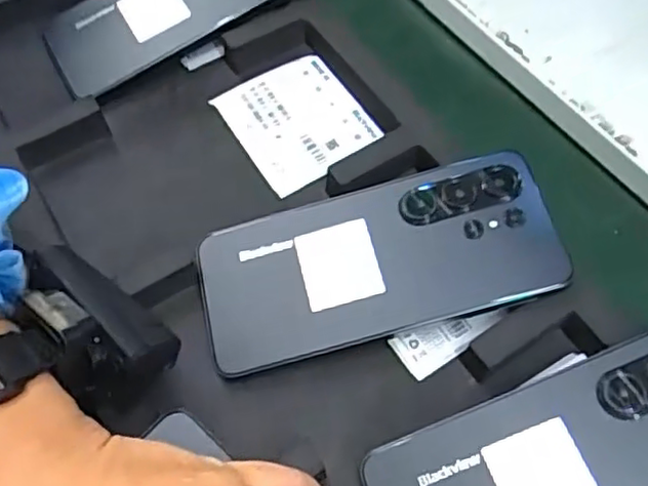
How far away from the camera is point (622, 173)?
36.6 centimetres

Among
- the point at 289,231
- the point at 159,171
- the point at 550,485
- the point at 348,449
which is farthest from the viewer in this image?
the point at 159,171

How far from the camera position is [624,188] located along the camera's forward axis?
36.6cm

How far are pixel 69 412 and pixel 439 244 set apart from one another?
17.7 centimetres

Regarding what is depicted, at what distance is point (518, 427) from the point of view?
27.7 centimetres

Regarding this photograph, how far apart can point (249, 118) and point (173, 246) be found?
99 mm

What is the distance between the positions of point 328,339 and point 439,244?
7.0cm

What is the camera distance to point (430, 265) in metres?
0.314

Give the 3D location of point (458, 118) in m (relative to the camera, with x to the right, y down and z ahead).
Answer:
(0.078, -0.072, 0.385)

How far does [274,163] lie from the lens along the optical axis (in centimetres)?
37.7

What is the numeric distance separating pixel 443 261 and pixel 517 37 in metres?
0.177

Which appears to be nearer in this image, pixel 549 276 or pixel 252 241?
pixel 549 276

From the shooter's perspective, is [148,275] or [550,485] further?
[148,275]

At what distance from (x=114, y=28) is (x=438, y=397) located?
295mm

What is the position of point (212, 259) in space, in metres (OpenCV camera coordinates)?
(-0.055, 0.008, 0.333)

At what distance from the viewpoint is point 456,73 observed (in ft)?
1.318

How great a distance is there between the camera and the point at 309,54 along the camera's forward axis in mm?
414

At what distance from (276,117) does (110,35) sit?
0.119m

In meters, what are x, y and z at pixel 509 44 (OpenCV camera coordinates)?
(0.113, -0.121, 0.407)

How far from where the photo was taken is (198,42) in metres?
0.404

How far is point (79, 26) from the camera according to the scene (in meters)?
0.417

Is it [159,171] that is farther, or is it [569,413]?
[159,171]

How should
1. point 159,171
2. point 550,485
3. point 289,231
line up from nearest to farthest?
point 550,485, point 289,231, point 159,171
